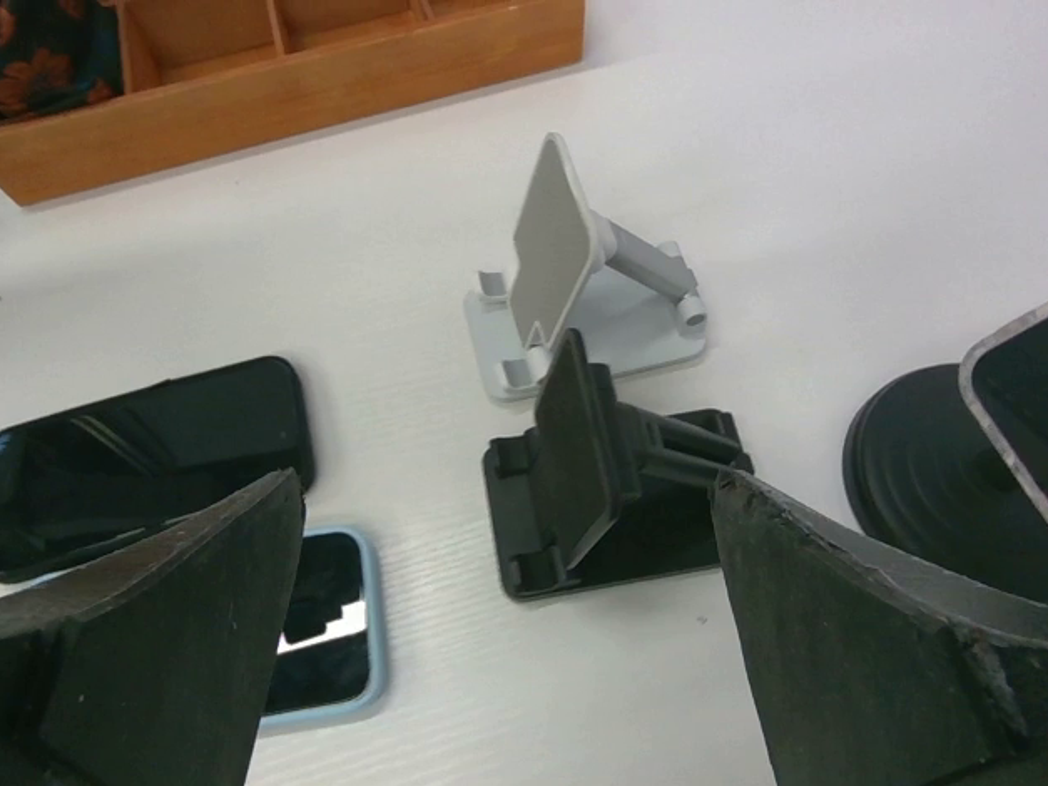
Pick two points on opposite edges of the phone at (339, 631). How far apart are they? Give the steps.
True span ~ 7.5 cm
Edge pixels: (318, 724), (361, 535)
Span in pixels = sqrt((361 - 318)**2 + (724 - 535)**2) = 194 px
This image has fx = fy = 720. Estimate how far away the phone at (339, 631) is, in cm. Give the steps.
Depth = focal length * true span / span in pixels = 720 * 7.5 / 194 = 27.8 cm
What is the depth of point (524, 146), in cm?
41.8
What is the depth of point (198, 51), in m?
0.451
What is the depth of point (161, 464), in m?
0.327
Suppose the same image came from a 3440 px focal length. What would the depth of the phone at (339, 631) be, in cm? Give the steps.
Depth = focal length * true span / span in pixels = 3440 * 7.5 / 194 = 133.0 cm
